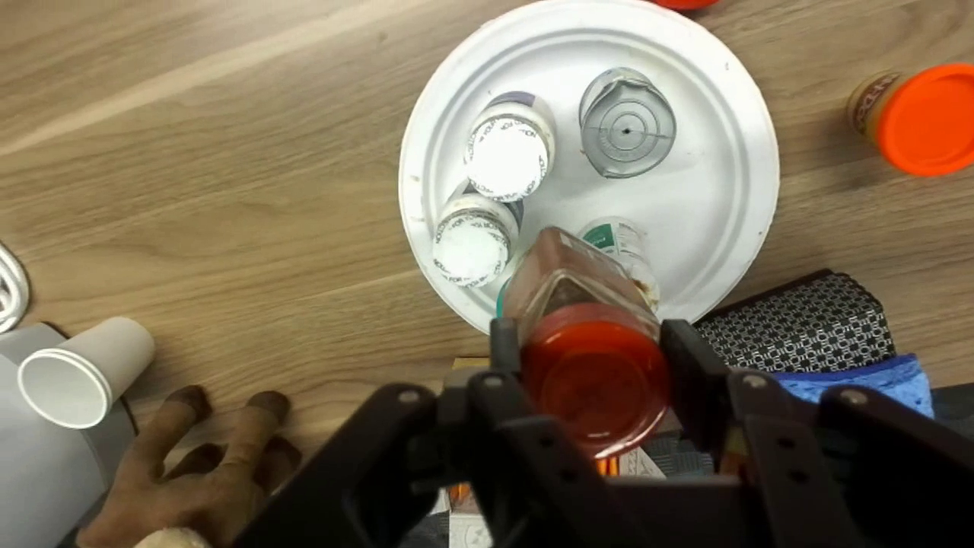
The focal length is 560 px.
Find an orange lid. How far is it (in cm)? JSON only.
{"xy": [924, 130], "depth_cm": 26.3}
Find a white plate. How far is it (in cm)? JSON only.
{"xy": [701, 200], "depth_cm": 33.8}
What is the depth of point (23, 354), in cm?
40.4
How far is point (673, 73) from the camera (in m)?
0.30
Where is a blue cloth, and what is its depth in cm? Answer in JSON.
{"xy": [894, 377], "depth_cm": 28.8}
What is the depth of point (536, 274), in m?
0.20
